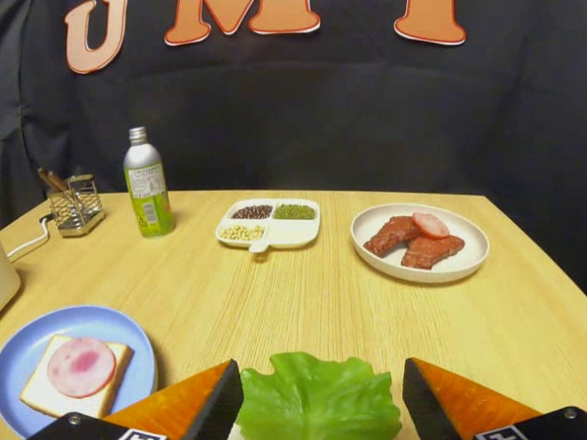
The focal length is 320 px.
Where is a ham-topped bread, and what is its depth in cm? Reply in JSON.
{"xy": [77, 376], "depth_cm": 18.8}
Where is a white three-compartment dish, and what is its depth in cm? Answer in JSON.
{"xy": [270, 223], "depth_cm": 49.0}
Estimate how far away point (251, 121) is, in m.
0.659
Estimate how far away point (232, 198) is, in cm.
62.3
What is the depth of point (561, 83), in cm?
49.9
